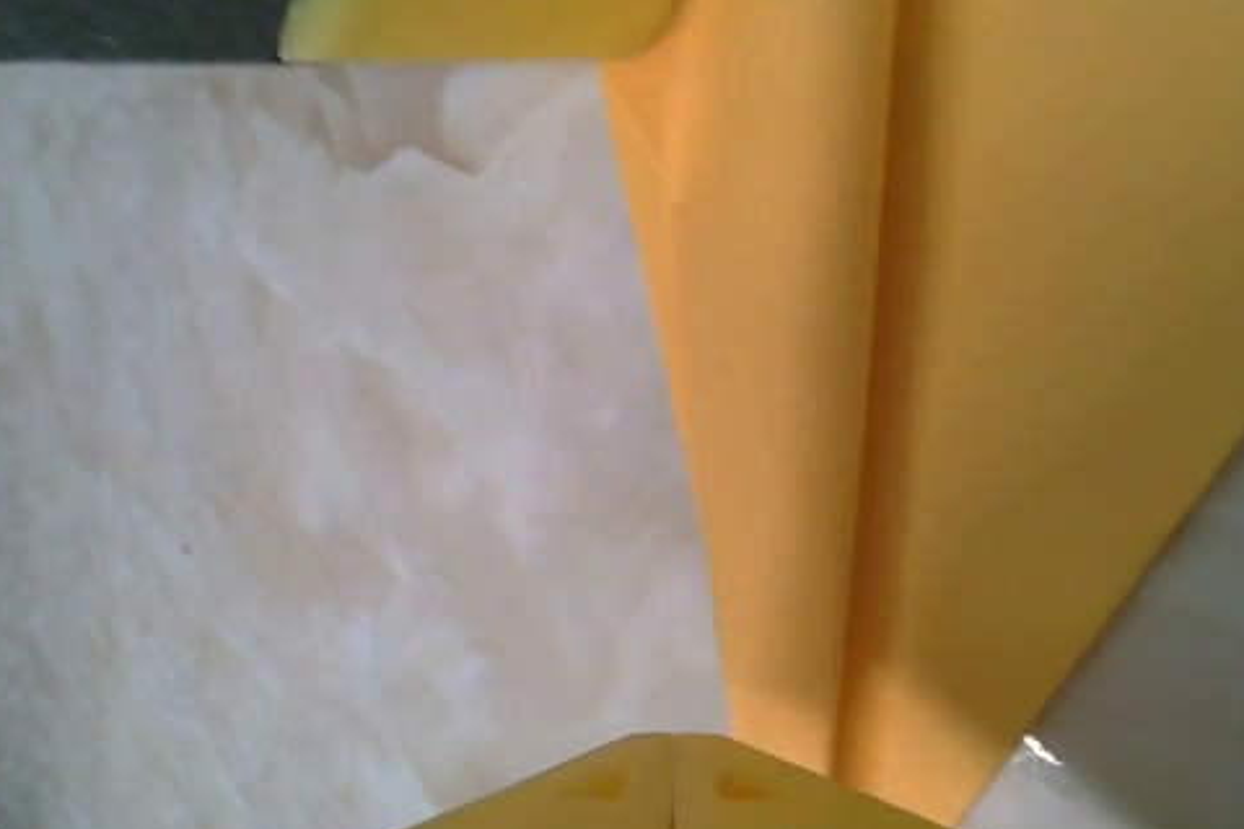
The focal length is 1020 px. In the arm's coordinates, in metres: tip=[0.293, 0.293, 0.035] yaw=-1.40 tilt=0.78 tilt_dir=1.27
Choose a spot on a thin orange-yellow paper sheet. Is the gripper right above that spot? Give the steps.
Thin orange-yellow paper sheet: at (1053, 79)
Where the gripper would land: (828, 698)
Error right in the picture: about 0.023 m
Error up in the picture: about 0.063 m
Picture right, in the arm's axes = (cos(yaw), sin(yaw)) = (cos(-1.40), sin(-1.40)) = (0.170, -0.985)
Picture up, in the arm's axes = (-sin(yaw), cos(yaw)) = (0.985, 0.170)
Move = error right * picture right + error up * picture up = 0.023 * (0.170, -0.985) + 0.063 * (0.985, 0.170) = (0.066, -0.012) m
Target = tip + move = (0.293, 0.293) + (0.066, -0.012) = (0.359, 0.281) m
Distance to move = sqrt(0.066^2 + (-0.012)^2) = 0.067 m
Lined up (within 0.02 m)? 0.067 >= 0.02, so no
